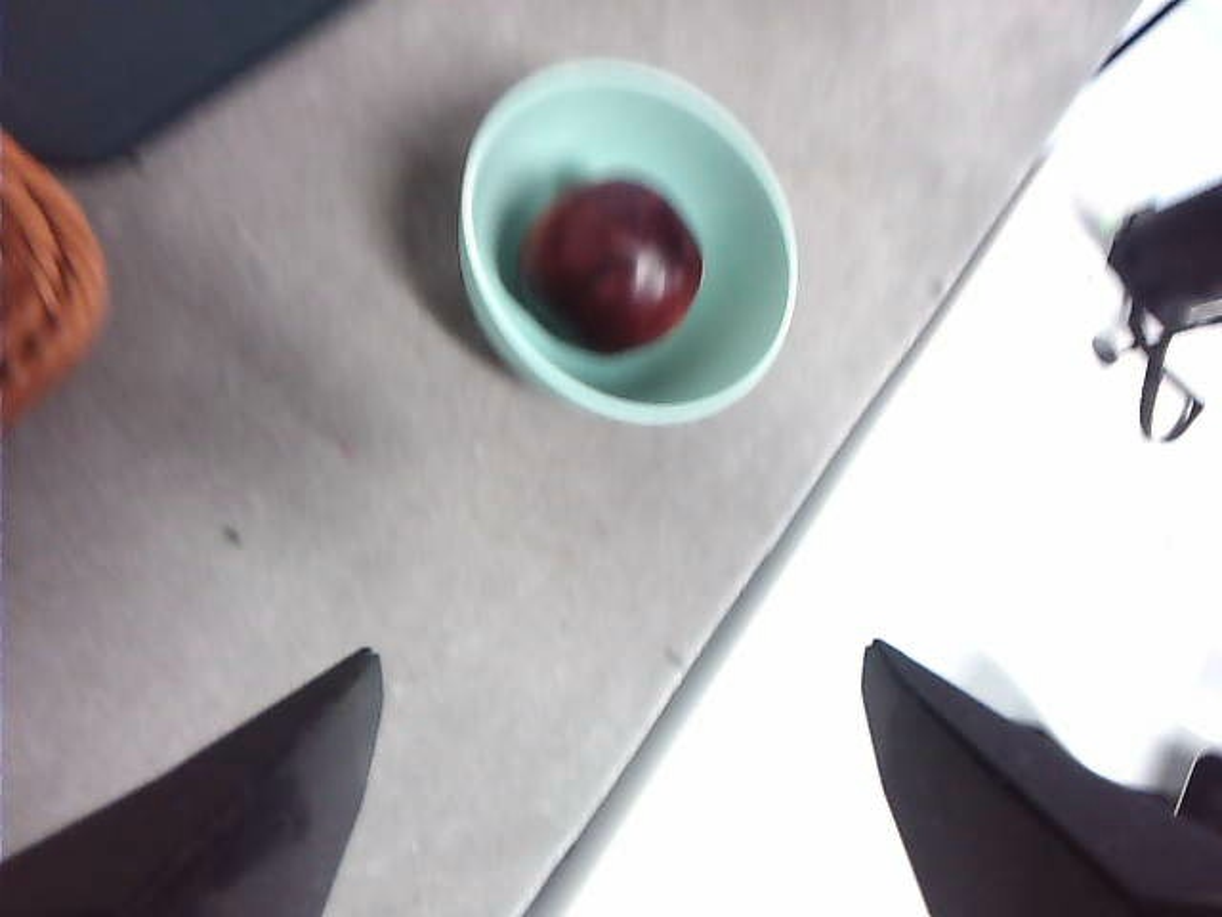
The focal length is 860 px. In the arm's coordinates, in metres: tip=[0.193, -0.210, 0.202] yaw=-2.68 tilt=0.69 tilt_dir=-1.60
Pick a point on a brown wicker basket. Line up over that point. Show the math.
Brown wicker basket: at (52, 268)
Going straight down, the gripper lands at: (428, 671)
Gap right in the image ≈ -0.104 m
Gap up in the image ≈ 0.093 m
Image right, in the arm's axes = (cos(yaw), sin(yaw)) = (cos(-2.68), sin(-2.68)) = (-0.895, -0.445)
Image up, in the arm's axes = (-sin(yaw), cos(yaw)) = (0.445, -0.895)
Move = gap right * image right + gap up * image up = -0.104 * (-0.895, -0.445) + 0.093 * (0.445, -0.895) = (0.134, -0.037) m
Target = tip + move = (0.193, -0.210) + (0.134, -0.037) = (0.327, -0.247) m
Length of the move = sqrt(0.134^2 + (-0.037)^2) = 0.139 m
Lined up already (within 0.02 m)? 0.139 >= 0.02, so no
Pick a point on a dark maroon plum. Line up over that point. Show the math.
Dark maroon plum: at (613, 262)
Going straight down, the gripper lands at: (428, 671)
Gap right in the image ≈ 0.042 m
Gap up in the image ≈ 0.128 m
Image right, in the arm's axes = (cos(yaw), sin(yaw)) = (cos(-2.68), sin(-2.68)) = (-0.895, -0.445)
Image up, in the arm's axes = (-sin(yaw), cos(yaw)) = (0.445, -0.895)
Move = gap right * image right + gap up * image up = 0.042 * (-0.895, -0.445) + 0.128 * (0.445, -0.895) = (0.019, -0.133) m
Target = tip + move = (0.193, -0.210) + (0.019, -0.133) = (0.212, -0.343) m
Length of the move = sqrt(0.019^2 + (-0.133)^2) = 0.134 m
Lined up already (within 0.02 m)? 0.134 >= 0.02, so no
